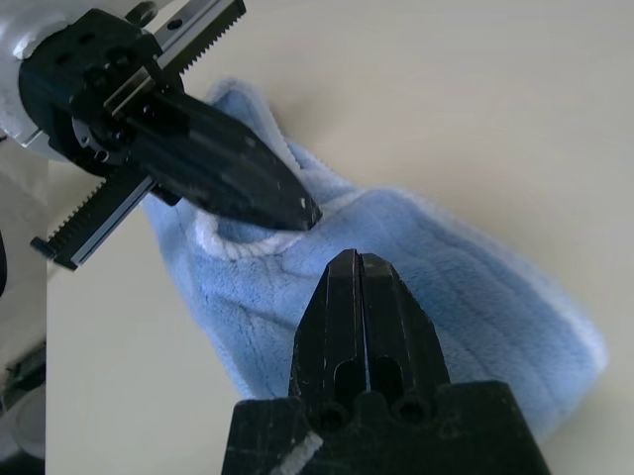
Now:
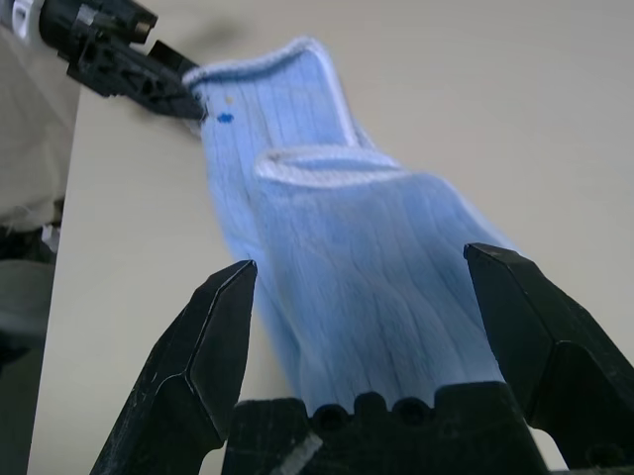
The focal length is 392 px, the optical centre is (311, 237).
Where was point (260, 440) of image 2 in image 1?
on the gripper
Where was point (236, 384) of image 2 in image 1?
on the gripper
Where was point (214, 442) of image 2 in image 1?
on the gripper
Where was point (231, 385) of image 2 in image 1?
on the gripper
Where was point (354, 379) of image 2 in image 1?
hidden
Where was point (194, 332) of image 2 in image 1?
on the gripper
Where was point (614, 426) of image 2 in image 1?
on the gripper
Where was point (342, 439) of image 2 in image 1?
on the gripper
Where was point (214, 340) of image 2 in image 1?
on the gripper
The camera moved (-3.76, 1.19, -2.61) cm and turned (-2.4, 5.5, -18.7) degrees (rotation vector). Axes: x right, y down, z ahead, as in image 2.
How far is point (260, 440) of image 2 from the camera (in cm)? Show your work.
Same point in image 1: it moves with the camera, so can't triangulate
Depth by eye ≈ 6.0 cm
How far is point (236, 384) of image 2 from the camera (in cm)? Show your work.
Same point in image 1: it moves with the camera, so can't triangulate
Depth by eye ≈ 9.9 cm
